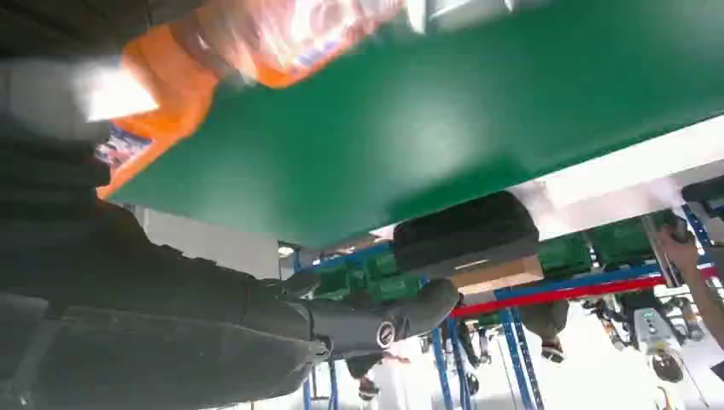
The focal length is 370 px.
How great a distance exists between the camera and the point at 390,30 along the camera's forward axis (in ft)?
0.916

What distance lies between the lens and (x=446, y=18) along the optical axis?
0.275 metres

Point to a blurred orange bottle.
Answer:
(256, 38)

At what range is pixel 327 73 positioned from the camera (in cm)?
31.5

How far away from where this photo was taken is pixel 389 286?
2744 mm
